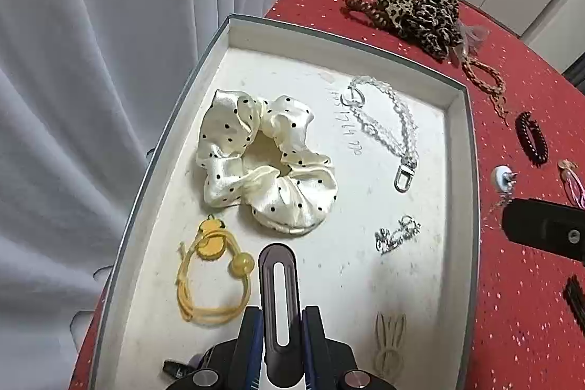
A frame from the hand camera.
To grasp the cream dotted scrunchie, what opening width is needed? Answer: Approximately 0.085 m.
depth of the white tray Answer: Depth: 0.207 m.
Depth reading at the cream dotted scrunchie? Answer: Around 0.187 m.
